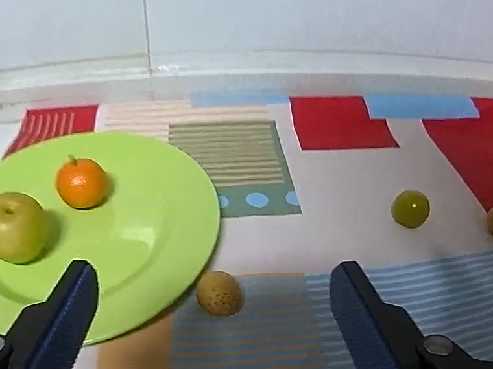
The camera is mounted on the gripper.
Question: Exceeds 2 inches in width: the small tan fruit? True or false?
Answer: False.

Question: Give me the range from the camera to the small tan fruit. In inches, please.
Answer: 8.7 inches.

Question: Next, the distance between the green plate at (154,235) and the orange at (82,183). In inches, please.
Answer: 2.6 inches.

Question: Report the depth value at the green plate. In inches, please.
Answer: 10.9 inches.

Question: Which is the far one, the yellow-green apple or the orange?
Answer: The orange.

